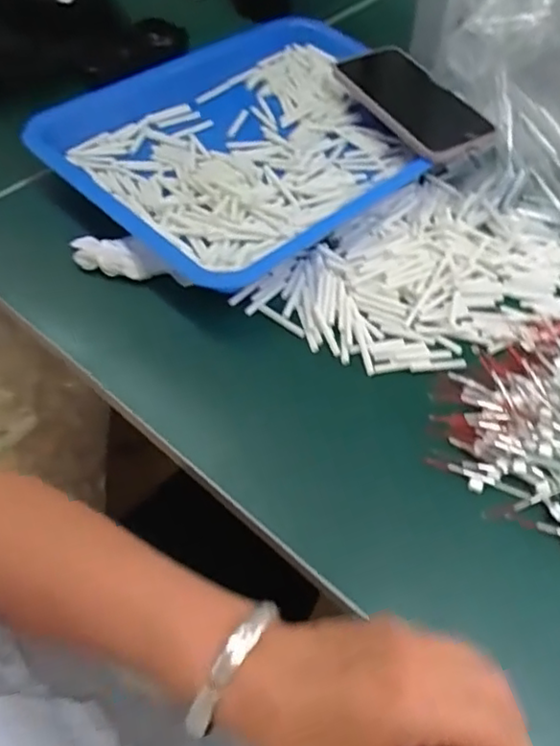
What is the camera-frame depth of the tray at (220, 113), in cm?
55.3
